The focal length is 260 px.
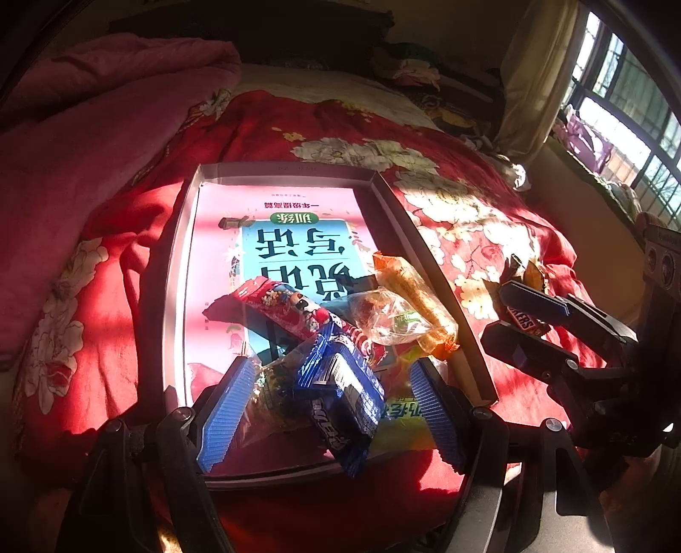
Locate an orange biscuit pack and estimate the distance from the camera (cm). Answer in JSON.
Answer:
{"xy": [408, 289], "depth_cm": 20.5}

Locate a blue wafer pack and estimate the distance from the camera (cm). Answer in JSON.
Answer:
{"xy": [344, 395], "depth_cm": 11.9}

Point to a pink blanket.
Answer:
(107,106)

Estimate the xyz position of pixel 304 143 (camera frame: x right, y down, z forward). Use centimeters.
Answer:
(-5.2, -24.7, 38.6)

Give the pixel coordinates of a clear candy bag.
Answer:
(391,314)

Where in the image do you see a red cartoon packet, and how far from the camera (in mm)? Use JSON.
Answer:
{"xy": [294, 310], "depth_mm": 175}

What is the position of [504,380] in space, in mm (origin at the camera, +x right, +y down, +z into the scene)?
(168, 89, 211)

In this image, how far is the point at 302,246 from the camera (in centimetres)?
24.6

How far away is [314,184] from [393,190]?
118 millimetres

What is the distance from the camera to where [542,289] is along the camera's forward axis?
245 mm

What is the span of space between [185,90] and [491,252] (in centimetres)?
66.3

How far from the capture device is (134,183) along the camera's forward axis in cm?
24.4

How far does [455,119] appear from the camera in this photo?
1.313 metres

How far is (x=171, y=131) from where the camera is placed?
1.017ft

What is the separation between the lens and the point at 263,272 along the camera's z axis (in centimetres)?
21.7

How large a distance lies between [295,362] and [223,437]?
7.0 cm

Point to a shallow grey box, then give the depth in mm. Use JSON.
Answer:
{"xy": [187, 221], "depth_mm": 212}

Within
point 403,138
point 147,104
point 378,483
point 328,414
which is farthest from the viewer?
point 403,138

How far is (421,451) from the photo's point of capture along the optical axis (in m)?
0.160

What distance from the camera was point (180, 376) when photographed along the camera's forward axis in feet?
0.486

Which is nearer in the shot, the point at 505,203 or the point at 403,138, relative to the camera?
the point at 505,203

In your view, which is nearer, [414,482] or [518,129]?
[414,482]

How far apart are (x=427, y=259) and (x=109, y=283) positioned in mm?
312
